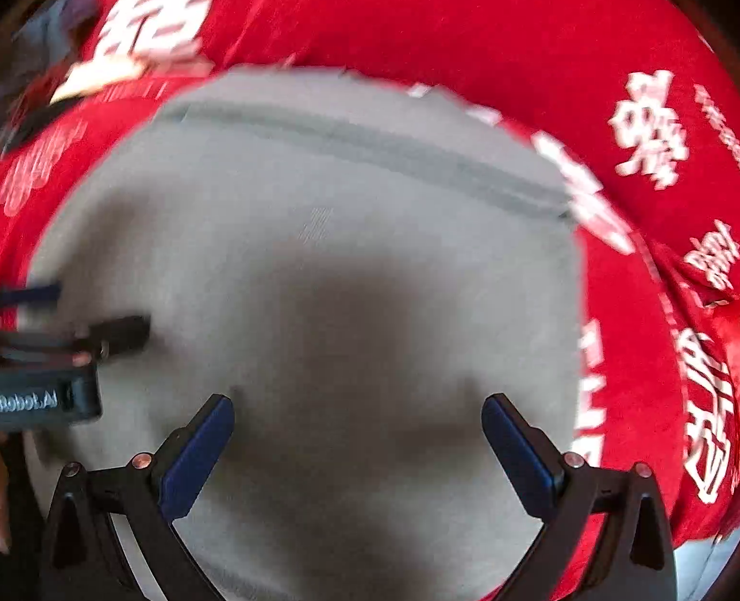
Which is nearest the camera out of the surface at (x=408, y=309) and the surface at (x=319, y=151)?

The surface at (x=408, y=309)

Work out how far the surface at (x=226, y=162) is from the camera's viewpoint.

Roughly 15.7 cm

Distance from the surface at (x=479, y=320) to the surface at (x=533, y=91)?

Roughly 35.4 cm

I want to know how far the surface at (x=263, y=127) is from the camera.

Roughly 18.2 cm

